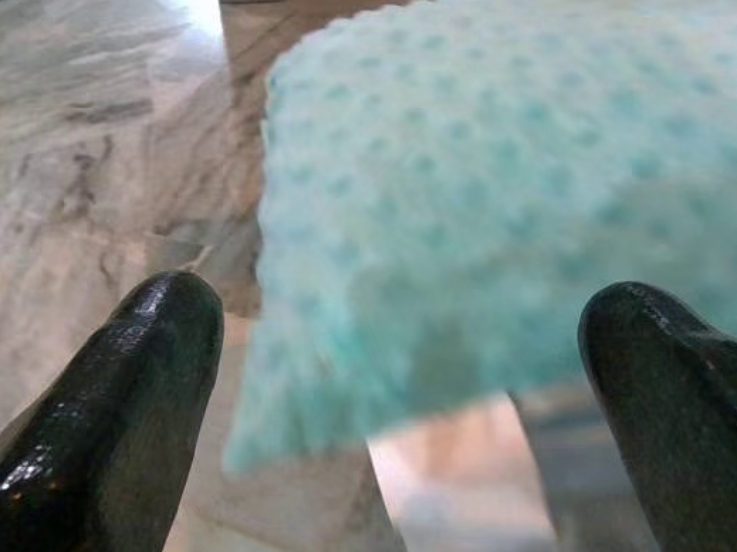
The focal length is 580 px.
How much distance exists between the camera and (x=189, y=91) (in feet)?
3.517

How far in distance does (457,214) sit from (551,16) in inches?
4.99

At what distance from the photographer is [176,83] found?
110.1cm

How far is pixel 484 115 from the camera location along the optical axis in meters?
0.211

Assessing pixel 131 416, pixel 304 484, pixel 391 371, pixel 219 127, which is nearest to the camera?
pixel 131 416

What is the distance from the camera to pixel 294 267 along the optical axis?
197 millimetres

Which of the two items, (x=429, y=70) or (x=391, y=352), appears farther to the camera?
(x=429, y=70)

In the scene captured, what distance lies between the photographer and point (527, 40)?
0.793 feet

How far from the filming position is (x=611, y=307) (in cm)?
9.7

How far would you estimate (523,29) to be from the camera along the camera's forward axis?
25.0 cm

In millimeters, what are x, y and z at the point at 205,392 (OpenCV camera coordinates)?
(-27, 19, 95)

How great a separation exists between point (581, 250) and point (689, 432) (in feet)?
0.379

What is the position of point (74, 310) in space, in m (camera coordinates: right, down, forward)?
(-0.383, 0.045, 0.742)

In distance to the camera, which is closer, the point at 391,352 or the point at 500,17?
the point at 391,352

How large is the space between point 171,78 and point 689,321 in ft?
3.912

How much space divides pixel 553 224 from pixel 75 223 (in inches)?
32.70

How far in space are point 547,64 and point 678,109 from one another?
52 millimetres

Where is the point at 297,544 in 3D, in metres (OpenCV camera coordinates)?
(-0.064, 0.240, 0.514)

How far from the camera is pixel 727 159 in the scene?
188 millimetres

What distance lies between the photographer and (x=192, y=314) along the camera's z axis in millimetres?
91

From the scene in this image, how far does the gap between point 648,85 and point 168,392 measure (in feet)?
0.662

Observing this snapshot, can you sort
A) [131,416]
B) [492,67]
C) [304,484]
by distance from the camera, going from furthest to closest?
[304,484], [492,67], [131,416]

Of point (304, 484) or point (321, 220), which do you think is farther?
point (304, 484)
